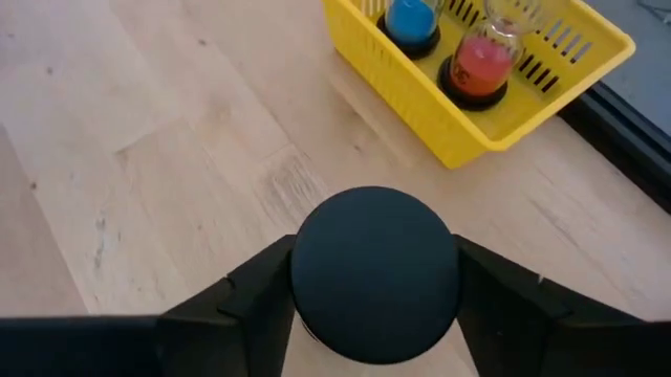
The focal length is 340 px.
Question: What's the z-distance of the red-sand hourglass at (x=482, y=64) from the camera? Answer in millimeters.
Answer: 197 millimeters.

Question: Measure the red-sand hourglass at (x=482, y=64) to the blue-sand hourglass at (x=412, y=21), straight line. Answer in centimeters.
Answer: 5.8 centimeters.

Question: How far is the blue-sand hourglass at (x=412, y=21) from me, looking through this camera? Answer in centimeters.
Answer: 22.2 centimeters.

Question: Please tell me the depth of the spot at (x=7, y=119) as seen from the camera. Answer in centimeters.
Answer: 21.2 centimeters.

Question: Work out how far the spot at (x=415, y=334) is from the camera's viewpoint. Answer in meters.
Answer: 0.083 meters.

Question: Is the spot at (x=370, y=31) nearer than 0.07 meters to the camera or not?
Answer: No.

